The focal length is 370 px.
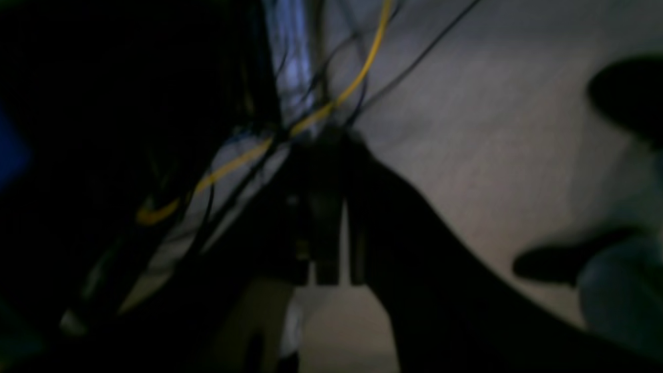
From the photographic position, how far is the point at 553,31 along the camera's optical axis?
1.856 feet

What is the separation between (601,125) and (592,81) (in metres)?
0.093

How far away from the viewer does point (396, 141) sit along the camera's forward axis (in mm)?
720

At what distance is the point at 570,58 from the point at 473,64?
15.5 centimetres

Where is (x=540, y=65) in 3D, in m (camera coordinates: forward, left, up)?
(0.599, -0.351, 0.204)

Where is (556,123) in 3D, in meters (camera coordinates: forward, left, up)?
(0.654, -0.411, 0.115)

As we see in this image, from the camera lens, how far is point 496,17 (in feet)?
1.855

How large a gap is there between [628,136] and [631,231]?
0.232m

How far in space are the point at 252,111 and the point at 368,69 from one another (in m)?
0.222

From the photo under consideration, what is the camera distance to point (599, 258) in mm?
745

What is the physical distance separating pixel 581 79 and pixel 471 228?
1.215 ft

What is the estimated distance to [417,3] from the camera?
1.876 feet

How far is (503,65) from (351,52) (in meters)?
0.260

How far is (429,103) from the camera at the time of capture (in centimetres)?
66.6

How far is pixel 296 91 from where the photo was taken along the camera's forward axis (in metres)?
0.640

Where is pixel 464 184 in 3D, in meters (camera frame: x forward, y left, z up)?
(0.759, -0.278, 0.004)

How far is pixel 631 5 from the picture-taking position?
0.530 metres

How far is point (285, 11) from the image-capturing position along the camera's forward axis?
56.6 centimetres
